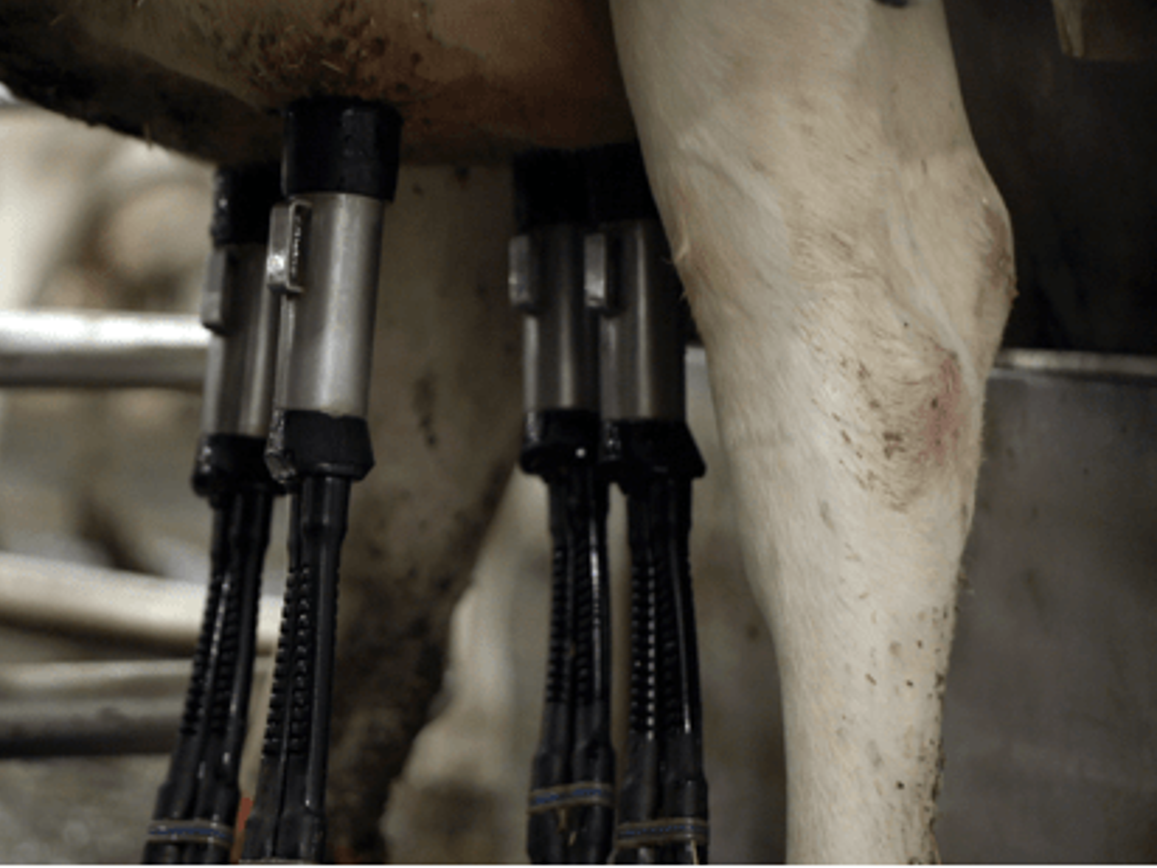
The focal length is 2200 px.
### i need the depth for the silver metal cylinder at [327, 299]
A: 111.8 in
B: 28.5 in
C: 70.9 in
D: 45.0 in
D

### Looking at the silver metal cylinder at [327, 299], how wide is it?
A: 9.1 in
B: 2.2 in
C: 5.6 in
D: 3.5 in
B

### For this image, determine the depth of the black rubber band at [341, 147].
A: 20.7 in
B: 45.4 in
B

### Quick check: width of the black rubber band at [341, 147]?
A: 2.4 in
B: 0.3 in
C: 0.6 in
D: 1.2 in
A

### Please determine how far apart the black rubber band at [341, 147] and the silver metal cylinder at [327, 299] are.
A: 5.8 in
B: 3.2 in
B

